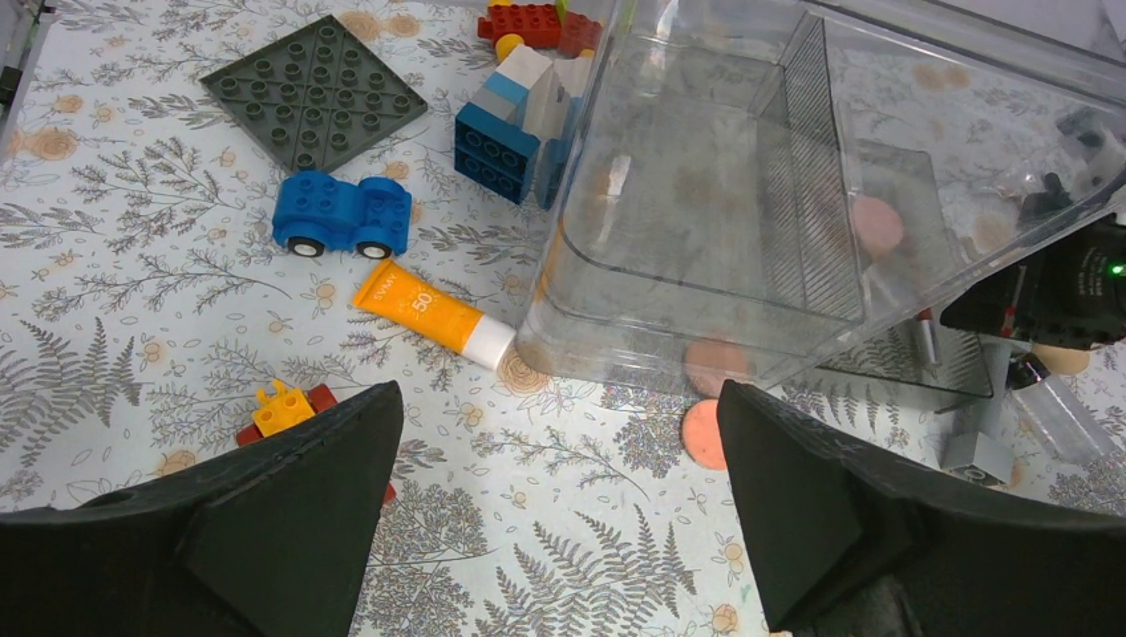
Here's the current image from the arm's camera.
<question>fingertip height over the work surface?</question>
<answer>26.1 centimeters</answer>
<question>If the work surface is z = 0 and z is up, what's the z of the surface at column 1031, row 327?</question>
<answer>11.7 centimeters</answer>
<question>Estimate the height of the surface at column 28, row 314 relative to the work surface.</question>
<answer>0.0 centimeters</answer>
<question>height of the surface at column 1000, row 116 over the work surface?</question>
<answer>29.2 centimeters</answer>
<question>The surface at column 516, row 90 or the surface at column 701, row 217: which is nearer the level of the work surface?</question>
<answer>the surface at column 516, row 90</answer>
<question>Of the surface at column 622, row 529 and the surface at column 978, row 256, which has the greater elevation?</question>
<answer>the surface at column 978, row 256</answer>
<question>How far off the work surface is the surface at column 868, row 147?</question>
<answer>26.8 centimeters</answer>
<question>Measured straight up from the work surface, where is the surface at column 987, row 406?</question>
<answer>2.5 centimeters</answer>
